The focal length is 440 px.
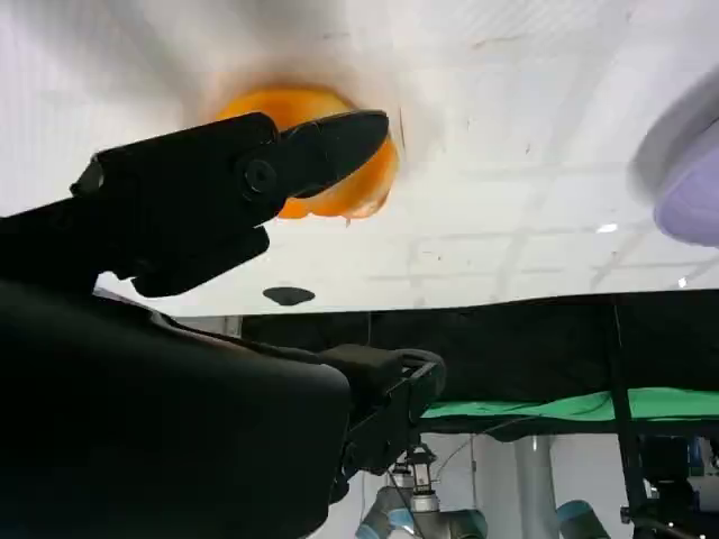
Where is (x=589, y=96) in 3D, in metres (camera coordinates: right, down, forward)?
(0.106, -0.082, 0.201)

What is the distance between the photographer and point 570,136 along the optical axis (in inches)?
8.99

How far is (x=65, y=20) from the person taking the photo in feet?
0.574

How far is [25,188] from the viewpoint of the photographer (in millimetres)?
295

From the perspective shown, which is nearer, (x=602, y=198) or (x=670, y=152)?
(x=670, y=152)

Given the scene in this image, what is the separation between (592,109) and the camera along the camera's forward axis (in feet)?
0.687

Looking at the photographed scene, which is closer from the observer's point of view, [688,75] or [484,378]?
[688,75]

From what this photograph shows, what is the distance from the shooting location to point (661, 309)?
762 mm

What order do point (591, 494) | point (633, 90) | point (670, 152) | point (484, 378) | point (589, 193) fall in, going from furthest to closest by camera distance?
point (591, 494), point (484, 378), point (589, 193), point (670, 152), point (633, 90)

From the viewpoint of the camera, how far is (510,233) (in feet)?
1.111

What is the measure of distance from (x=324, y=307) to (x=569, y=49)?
413 mm

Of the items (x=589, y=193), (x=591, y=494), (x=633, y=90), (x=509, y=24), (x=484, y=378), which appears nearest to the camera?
(x=509, y=24)

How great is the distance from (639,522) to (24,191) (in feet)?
2.822

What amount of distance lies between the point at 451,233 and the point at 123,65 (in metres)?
0.238

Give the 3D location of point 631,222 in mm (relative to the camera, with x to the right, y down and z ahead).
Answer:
(199, -38, 319)

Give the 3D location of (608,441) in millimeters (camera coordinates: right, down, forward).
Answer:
(865, 587, 1521)

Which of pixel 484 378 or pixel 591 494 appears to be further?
pixel 591 494

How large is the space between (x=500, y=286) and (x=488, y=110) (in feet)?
0.887

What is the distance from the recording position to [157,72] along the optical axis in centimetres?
19.7

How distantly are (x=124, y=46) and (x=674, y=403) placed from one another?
3.171 ft

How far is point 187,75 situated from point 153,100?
2.8cm

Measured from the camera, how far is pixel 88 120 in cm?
22.9

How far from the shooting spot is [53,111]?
0.223 metres
